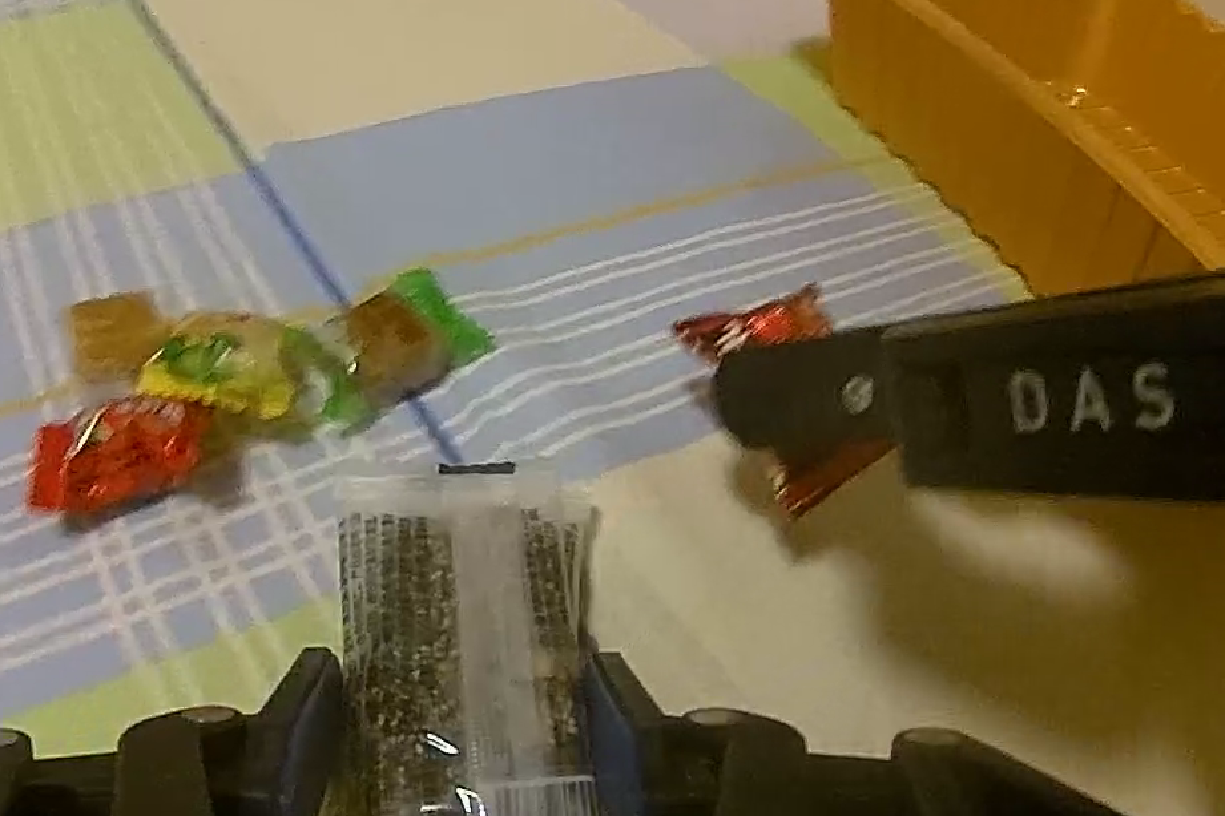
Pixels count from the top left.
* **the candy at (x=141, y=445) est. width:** 0.02 m
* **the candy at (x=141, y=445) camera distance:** 0.19 m
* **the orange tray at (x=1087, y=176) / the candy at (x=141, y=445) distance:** 0.23 m
